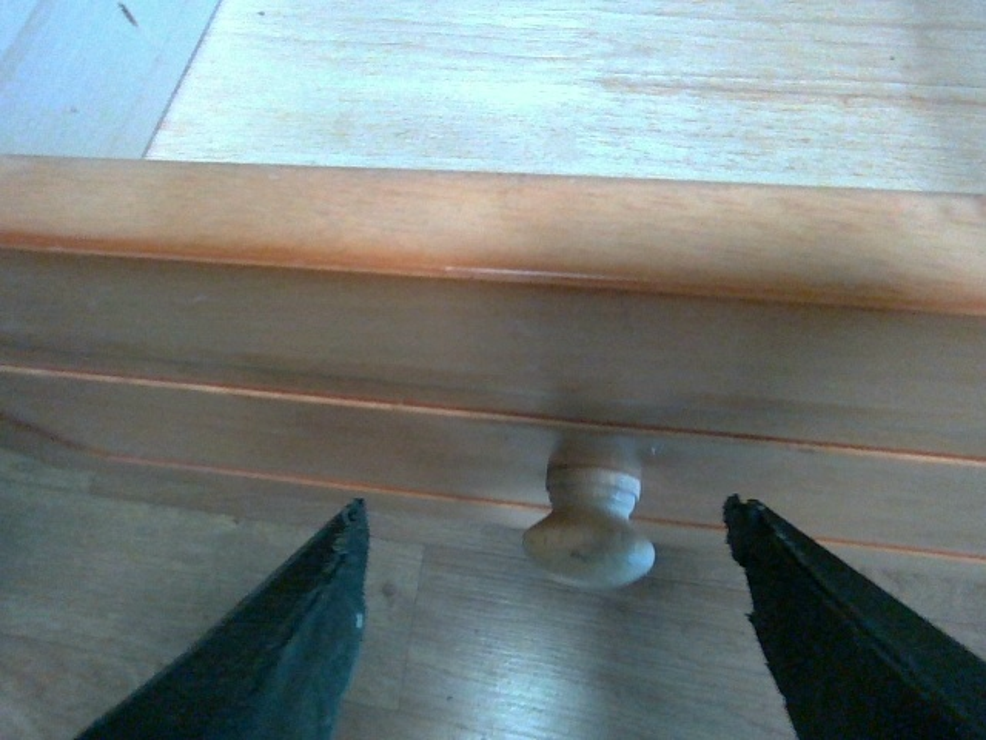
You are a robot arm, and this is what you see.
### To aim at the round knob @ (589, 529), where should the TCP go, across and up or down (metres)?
0.01 metres to the right and 0.01 metres down, then it's aligned.

